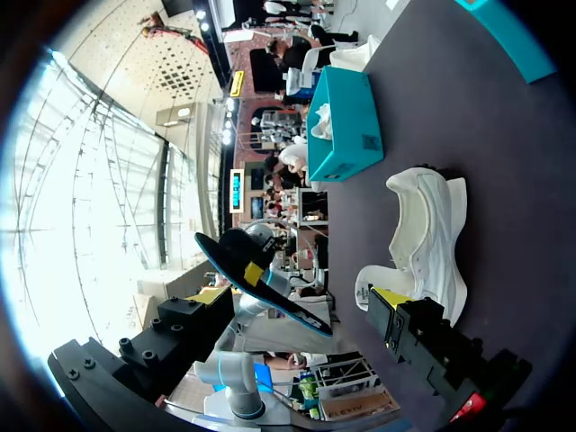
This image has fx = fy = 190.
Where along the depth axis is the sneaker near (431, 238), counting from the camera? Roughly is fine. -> 0.2 m
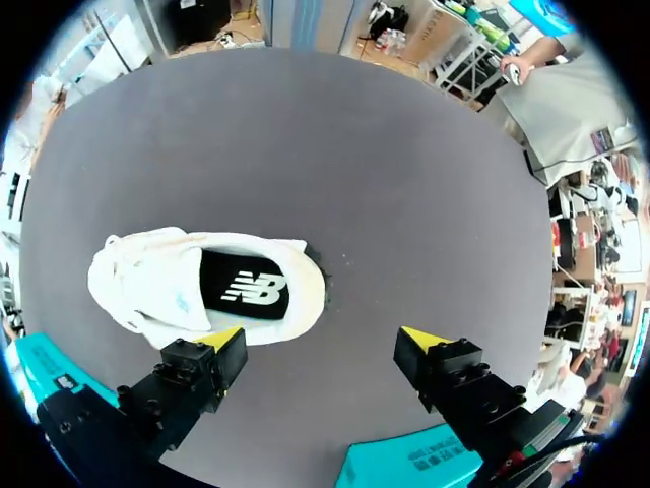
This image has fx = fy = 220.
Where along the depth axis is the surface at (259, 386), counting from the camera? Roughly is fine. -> 0.2 m
